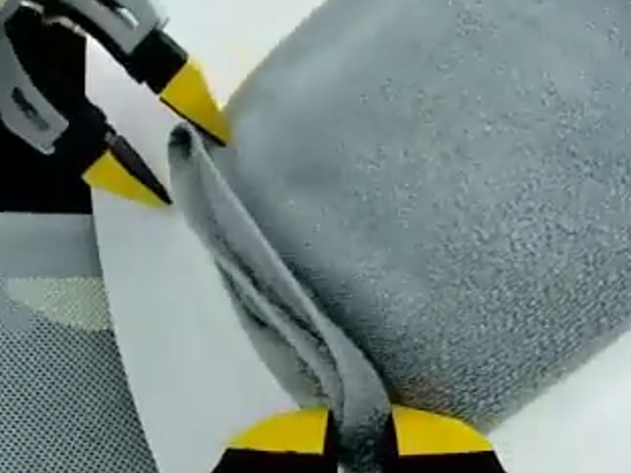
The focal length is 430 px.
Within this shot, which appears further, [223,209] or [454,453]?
[223,209]

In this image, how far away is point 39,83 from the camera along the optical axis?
160 mm

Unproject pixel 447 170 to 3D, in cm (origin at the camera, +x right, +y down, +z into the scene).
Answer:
(4.4, -2.2, 13.8)

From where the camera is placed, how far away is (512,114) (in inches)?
5.06

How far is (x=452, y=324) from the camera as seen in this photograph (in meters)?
0.12

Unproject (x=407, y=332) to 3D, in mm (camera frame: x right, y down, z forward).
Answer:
(29, 31, 131)

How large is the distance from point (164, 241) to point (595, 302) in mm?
209

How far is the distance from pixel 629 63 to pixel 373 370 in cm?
13.4

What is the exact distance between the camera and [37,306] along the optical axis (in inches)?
9.85

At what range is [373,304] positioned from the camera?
0.458ft

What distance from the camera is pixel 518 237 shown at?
120mm

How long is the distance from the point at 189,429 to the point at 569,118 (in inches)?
8.37

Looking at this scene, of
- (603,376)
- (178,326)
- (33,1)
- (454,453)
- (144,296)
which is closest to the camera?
(454,453)

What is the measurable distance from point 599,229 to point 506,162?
0.04 metres

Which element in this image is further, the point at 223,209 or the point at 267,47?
the point at 267,47

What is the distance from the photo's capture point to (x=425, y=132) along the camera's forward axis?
14.5 centimetres

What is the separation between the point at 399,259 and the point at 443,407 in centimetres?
5.1

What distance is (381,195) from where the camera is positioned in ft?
0.49

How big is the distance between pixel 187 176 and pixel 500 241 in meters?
0.14

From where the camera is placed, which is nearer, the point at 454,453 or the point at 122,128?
the point at 454,453

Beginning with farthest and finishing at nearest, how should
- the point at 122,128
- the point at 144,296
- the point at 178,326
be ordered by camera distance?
the point at 122,128
the point at 144,296
the point at 178,326

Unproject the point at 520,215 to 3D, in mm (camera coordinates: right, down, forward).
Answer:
(63, -6, 121)

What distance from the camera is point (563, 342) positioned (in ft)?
0.35
